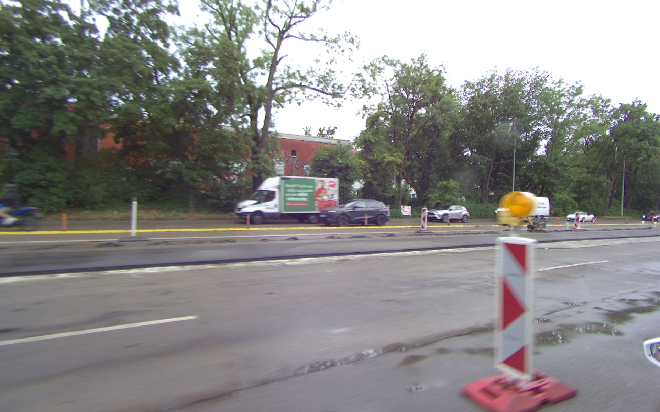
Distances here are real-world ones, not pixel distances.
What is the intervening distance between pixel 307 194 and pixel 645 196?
6455cm

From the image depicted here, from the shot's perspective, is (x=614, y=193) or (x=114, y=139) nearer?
(x=114, y=139)

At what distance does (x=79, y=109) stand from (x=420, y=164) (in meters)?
27.8

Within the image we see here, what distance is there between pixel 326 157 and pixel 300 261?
18831 millimetres

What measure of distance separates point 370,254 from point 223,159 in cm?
1802

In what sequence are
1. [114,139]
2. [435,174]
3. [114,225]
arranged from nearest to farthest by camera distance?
1. [114,225]
2. [114,139]
3. [435,174]

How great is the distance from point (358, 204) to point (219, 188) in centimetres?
922

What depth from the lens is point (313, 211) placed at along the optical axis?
22.4 metres

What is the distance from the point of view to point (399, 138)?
37.4m

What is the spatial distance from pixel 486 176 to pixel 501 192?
5.04m

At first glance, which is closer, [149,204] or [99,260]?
[99,260]

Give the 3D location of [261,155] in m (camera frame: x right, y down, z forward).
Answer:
(-4.91, -3.55, 23.52)

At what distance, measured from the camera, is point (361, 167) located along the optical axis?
29.2 metres

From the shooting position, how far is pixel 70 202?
19.2 m

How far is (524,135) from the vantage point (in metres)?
47.1

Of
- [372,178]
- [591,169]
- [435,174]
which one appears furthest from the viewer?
[591,169]

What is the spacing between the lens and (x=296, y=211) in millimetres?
21620

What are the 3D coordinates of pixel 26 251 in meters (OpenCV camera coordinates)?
(-7.06, 0.96, 7.81)

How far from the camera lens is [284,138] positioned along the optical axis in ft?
109

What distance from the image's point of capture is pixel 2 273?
6384 mm

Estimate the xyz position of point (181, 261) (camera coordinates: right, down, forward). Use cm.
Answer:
(-354, 120, 794)

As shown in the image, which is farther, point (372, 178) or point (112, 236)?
point (372, 178)

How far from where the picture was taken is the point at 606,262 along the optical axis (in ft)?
31.1
